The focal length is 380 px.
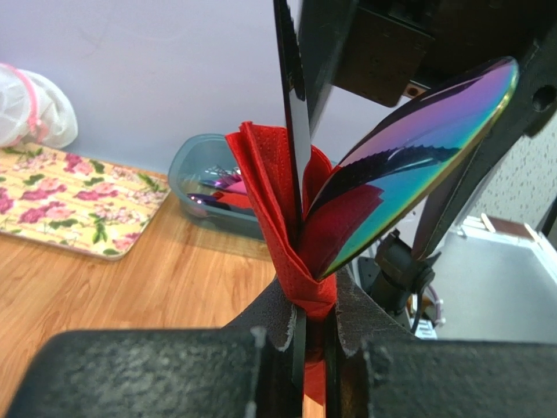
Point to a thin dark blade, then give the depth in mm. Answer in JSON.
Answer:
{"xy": [292, 96], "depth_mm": 95}

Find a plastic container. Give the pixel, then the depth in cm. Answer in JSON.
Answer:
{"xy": [199, 175], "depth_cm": 76.5}

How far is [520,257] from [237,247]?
0.68 metres

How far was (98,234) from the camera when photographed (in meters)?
0.61

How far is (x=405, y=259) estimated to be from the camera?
0.52 metres

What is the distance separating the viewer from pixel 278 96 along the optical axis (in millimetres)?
732

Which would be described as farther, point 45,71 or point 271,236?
point 45,71

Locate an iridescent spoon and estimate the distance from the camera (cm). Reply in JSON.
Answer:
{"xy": [418, 161], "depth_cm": 7.9}

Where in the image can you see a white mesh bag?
(4, 104)

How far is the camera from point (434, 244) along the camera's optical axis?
163 millimetres

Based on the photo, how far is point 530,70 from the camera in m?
0.13

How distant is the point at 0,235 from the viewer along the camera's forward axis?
0.57m

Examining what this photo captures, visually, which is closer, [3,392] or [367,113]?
[3,392]

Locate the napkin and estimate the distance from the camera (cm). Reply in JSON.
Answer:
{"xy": [278, 201], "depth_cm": 9.6}

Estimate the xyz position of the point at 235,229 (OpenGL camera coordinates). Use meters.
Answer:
(-0.074, -0.036, -0.676)

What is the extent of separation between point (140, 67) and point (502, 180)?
7.926 feet

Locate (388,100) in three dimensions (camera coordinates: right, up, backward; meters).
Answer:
(0.057, 0.057, -0.192)

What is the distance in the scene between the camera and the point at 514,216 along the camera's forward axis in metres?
2.51

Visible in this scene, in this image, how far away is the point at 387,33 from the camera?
0.16 meters

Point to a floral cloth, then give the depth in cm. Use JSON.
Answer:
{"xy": [47, 195], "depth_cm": 65.0}

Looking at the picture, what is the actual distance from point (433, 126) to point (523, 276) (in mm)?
884

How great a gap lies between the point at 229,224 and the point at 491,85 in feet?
2.01
